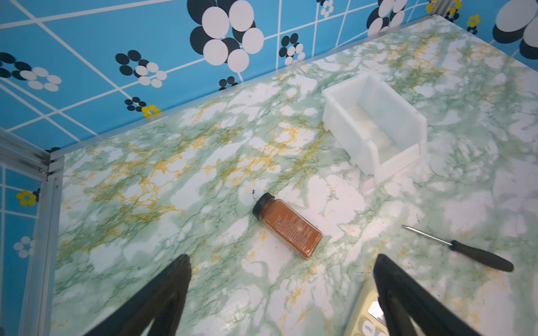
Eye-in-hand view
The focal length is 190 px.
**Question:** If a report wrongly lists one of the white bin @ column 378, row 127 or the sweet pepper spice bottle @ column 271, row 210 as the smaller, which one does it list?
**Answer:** The white bin.

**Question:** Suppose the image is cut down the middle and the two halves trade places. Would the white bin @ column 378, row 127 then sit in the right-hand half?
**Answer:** No.

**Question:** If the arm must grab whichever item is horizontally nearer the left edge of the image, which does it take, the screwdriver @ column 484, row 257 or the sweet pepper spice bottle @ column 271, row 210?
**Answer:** The sweet pepper spice bottle.

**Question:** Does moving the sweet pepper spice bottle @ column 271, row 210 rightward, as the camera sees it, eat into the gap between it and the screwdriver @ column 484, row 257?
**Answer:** Yes.

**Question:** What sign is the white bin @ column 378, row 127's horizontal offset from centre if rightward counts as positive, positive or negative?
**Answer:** Positive.

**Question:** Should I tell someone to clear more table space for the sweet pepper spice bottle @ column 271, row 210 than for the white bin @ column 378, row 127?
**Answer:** No.

